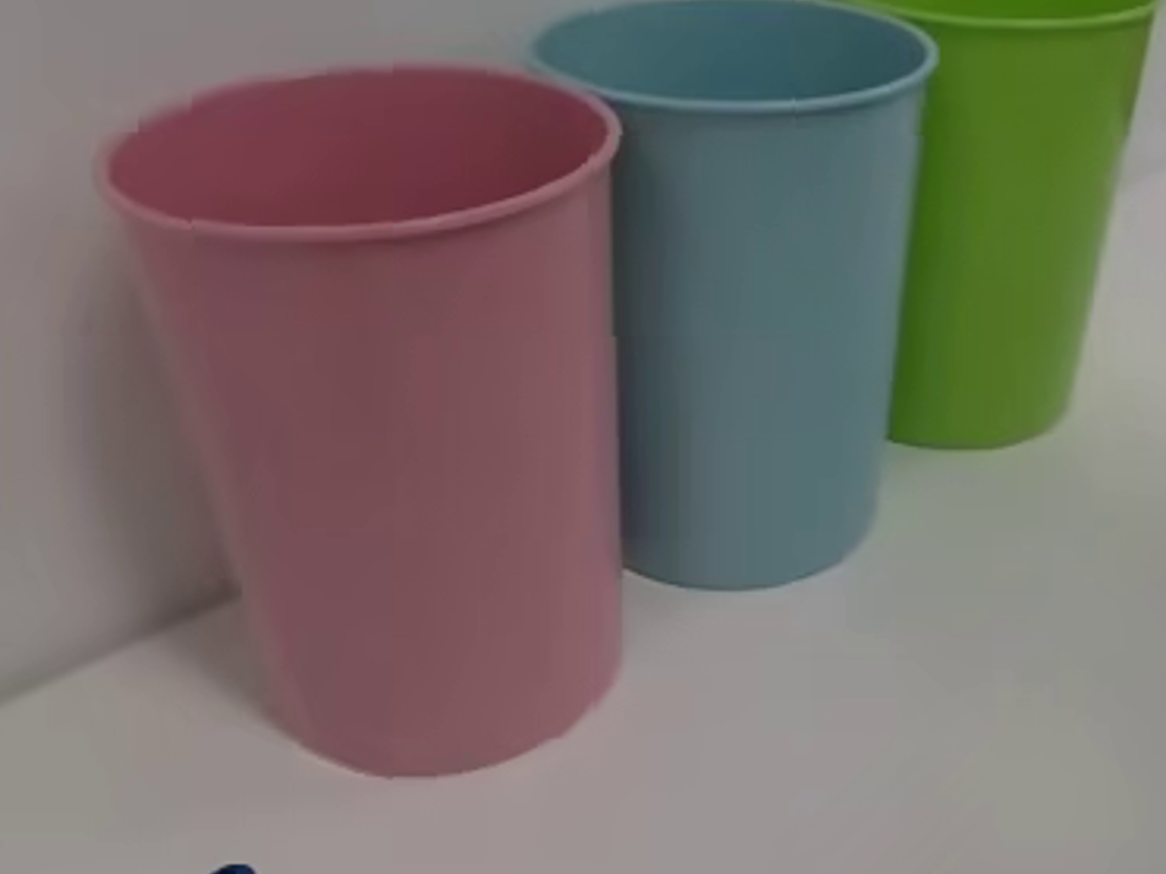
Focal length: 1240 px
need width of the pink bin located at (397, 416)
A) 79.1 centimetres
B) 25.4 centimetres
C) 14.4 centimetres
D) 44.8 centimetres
C
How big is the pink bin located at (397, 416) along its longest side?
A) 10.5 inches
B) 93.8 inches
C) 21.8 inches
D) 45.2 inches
A
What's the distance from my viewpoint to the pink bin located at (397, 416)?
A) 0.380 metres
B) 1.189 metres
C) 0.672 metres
A
